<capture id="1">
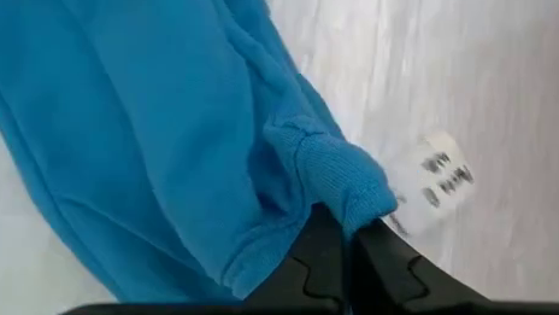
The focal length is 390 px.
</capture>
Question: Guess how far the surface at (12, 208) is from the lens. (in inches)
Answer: 6.8

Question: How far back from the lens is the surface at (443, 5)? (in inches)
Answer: 8.2

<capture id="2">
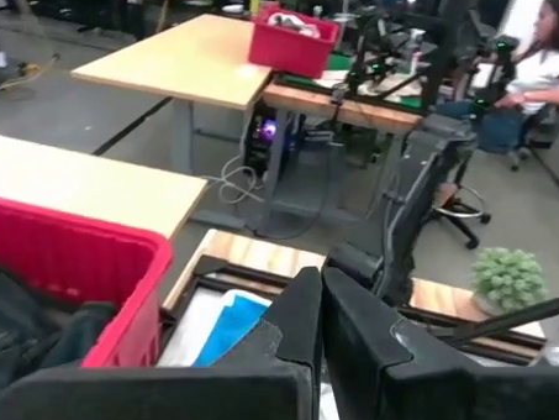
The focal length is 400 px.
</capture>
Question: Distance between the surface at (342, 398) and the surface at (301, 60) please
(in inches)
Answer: 86.2

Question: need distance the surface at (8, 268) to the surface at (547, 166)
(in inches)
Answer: 150.8

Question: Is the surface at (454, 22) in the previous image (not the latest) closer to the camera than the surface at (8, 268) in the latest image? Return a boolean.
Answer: true

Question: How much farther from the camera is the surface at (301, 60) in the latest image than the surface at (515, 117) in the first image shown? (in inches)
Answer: 75.3

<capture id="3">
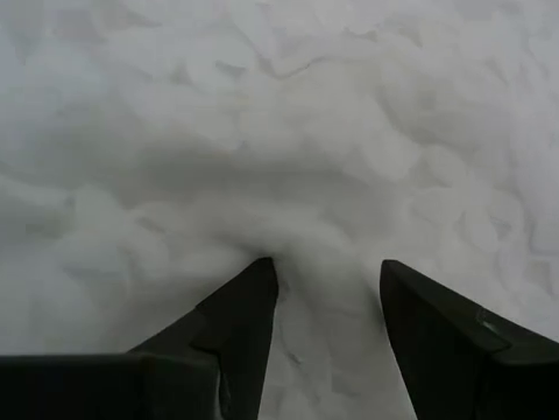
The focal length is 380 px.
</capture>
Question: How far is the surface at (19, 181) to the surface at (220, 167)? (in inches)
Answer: 2.0

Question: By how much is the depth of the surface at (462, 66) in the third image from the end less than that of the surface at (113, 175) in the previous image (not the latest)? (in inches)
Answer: 35.2

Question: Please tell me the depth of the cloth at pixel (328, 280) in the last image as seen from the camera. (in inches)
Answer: 4.2

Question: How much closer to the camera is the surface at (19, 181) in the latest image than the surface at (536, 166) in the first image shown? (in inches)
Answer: 3.9

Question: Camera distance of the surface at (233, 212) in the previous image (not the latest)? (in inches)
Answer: 99.6

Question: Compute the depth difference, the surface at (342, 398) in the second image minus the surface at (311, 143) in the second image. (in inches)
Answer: -123.1

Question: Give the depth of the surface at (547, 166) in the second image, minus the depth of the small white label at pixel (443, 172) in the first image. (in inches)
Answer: 123.2

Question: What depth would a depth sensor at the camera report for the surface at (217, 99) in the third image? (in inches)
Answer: 4.1

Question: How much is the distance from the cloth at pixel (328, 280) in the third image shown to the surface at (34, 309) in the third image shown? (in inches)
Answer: 3.0

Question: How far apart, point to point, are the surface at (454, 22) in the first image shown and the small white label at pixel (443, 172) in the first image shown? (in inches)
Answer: 3.3

